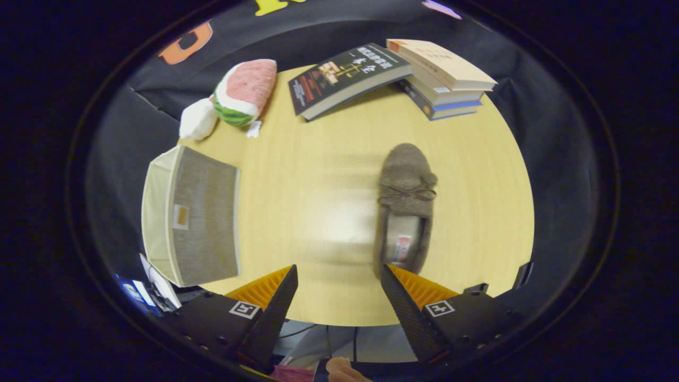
- The wooden table at (x=329, y=158) — depth (metres)? No need to be exact. Reply in plain English.
- It's about 0.31 m away.
- Let me know the depth of the brown fuzzy slipper-style shoe at (x=405, y=207). In metres, please. No need to be exact. Reply in plain English.
- Somewhere near 0.19 m.
- how far away is the black book at (x=347, y=77) from the camera in this shot
In metres, please. No need to be exact. Reply in plain English.
- 0.27 m or so.
- what is distance between the surface at (x=285, y=153) and the surface at (x=426, y=222)
In metres, please. No need to be exact. Reply in plain English.
- Roughly 0.30 m in a straight line.
- Tell me how far into the scene the grey fabric storage box at (x=204, y=223) sits, measured from the camera. In metres, please. No need to be exact. Reply in plain English.
- That's 0.22 m.
- Seen from the camera, which is farther off, the watermelon-slice plush at (x=244, y=93) or the surface at (x=426, y=222)? Reply in plain English.
- The farther one is the watermelon-slice plush at (x=244, y=93).
- depth of the surface at (x=388, y=134)
In metres, please. No need to be exact. Reply in plain English.
- Somewhere near 0.31 m.
